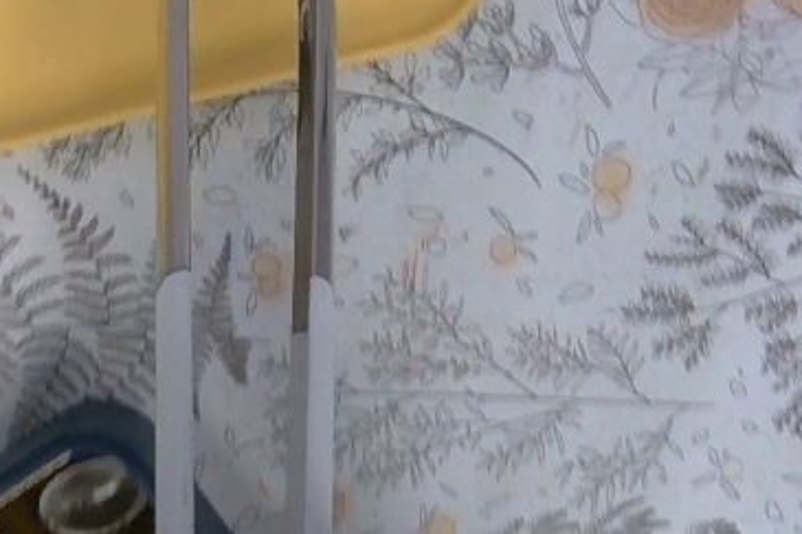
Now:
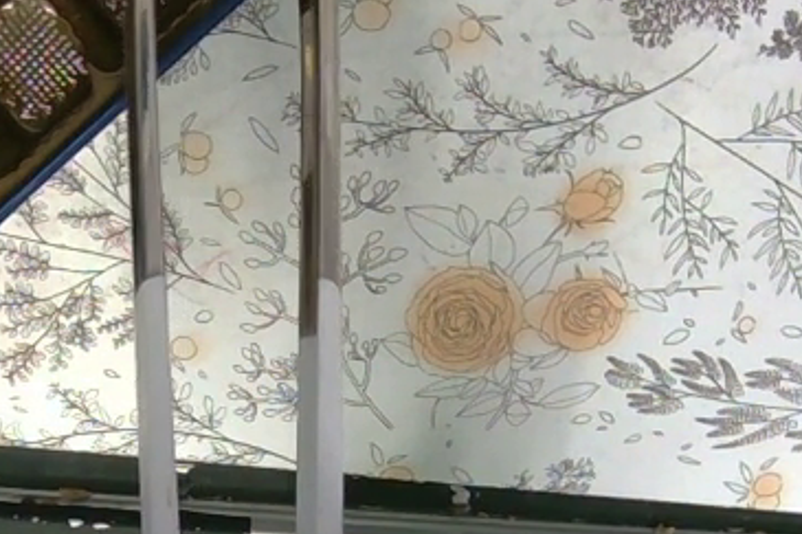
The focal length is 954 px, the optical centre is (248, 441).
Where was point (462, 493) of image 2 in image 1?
out of view
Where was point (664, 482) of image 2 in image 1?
out of view
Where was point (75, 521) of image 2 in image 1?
out of view
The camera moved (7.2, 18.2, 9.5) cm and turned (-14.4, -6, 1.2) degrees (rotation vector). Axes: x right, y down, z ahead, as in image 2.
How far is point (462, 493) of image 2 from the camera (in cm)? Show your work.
Match in image 1: out of view, so can't triangulate
Estimated depth ≈ 36.6 cm
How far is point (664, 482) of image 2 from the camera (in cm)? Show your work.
Match in image 1: out of view, so can't triangulate
Estimated depth ≈ 35.7 cm
